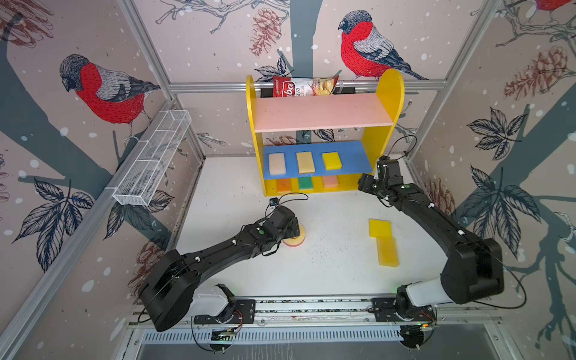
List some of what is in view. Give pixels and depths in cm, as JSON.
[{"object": "pale yellow sponge", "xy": [306, 164], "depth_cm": 98.0}, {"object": "small yellow square sponge", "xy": [332, 160], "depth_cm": 98.5}, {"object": "salmon orange sponge", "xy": [329, 181], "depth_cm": 106.7}, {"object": "green scrub sponge", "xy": [304, 183], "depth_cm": 107.8}, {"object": "white wire mesh basket", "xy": [142, 181], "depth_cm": 72.5}, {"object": "red cassava chips bag", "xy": [283, 86], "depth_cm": 87.9}]
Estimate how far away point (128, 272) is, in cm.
73.9
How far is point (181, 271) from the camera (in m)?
0.460
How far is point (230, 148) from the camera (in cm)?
123.2
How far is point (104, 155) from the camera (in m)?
0.676
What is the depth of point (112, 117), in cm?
68.4
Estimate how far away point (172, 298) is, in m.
0.410
